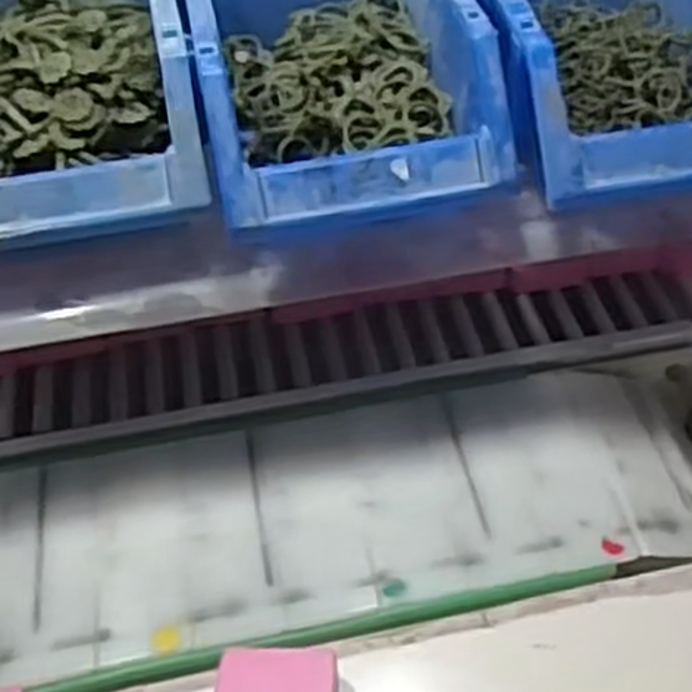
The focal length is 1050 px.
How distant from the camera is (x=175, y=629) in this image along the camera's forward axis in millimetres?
443

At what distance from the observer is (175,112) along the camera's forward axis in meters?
0.419

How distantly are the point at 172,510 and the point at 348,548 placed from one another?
0.271 ft

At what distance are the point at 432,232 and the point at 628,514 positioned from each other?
0.152 metres

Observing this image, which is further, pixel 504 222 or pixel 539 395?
pixel 539 395

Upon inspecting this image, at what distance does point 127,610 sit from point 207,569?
36 millimetres

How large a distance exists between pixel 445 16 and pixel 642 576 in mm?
259

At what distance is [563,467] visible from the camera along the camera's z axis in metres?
0.484

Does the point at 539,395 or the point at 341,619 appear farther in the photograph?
the point at 539,395

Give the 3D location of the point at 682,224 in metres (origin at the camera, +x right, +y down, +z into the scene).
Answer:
(0.150, -0.054, 0.455)

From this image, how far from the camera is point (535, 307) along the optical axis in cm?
57.2

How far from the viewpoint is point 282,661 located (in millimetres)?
414

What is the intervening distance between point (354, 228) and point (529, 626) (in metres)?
0.183

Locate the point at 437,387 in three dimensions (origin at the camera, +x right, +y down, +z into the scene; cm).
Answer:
(4.7, 2.0, 53.0)

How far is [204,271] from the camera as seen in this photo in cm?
45.0

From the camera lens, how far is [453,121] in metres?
0.467

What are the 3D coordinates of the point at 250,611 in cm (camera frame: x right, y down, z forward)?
(-3.8, 10.8, 44.6)

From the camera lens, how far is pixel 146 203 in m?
0.424

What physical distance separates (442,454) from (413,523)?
40mm

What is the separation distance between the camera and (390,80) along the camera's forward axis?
1.580 feet
